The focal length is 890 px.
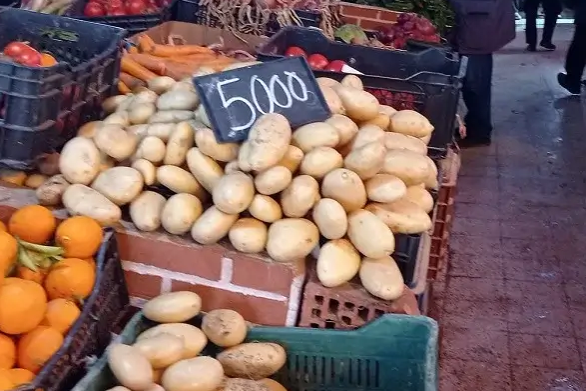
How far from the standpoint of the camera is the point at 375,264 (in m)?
2.25

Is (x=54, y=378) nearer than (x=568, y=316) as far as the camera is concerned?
Yes

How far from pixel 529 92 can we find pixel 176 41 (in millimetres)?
5108

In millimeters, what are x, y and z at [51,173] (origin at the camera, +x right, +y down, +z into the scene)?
(-677, -64, 2545)

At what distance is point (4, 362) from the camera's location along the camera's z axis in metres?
1.88

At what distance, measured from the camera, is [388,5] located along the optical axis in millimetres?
5940

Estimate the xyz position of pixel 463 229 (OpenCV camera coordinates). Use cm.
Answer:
(94, 18, 490)

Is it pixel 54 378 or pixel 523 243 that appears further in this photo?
pixel 523 243

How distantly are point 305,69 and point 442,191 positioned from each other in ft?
3.44

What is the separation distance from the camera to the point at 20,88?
2.27m

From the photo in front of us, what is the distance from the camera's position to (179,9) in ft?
15.9

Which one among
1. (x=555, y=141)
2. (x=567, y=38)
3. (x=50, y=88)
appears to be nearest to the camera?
(x=50, y=88)

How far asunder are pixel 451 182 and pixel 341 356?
1.28m

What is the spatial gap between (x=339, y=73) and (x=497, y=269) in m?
1.57

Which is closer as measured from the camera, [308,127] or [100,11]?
[308,127]

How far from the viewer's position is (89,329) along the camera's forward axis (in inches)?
81.8

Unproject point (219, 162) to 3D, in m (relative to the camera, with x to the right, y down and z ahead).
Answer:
(-0.20, -0.09, 2.39)

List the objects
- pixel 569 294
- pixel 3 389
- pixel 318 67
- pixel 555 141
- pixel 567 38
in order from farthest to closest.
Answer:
pixel 567 38 → pixel 555 141 → pixel 569 294 → pixel 318 67 → pixel 3 389

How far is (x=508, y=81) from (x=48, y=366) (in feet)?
25.7

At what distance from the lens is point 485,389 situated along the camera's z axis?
3284 mm

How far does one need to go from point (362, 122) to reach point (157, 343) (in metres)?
1.04

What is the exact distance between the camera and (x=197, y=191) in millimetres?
2392

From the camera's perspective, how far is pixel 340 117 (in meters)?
2.47
